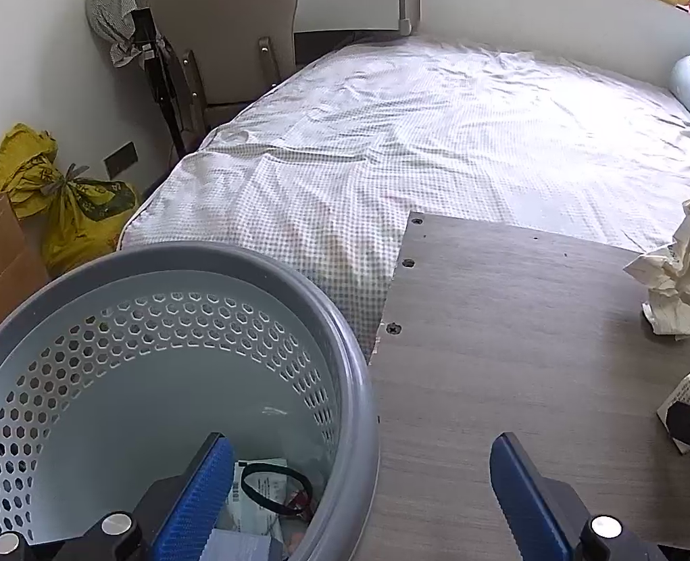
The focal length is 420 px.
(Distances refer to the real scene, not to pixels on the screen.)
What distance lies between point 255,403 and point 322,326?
0.149m

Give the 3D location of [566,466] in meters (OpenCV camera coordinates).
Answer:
(0.104, 0.083, 0.159)

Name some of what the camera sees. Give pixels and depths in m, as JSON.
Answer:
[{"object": "bed", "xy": [427, 118], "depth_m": 0.708}]

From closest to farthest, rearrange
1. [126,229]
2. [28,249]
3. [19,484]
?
1. [19,484]
2. [126,229]
3. [28,249]

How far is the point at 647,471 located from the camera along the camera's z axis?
0.488 ft

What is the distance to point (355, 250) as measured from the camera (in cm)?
43.7

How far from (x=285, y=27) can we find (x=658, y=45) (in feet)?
4.717

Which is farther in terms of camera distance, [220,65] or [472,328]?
[220,65]

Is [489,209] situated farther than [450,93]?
No

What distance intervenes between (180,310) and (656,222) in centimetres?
59.6

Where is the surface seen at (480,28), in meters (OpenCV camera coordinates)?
(0.520, -1.040, 1.396)

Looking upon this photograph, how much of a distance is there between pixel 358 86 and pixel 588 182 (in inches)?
21.85

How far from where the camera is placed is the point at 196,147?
1.440 meters

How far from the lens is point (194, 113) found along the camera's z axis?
1282 mm

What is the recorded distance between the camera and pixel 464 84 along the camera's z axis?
0.894 m

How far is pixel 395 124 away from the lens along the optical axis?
27.12 inches

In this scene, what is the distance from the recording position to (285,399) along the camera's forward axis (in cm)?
29.2

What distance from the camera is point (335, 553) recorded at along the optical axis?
124 millimetres
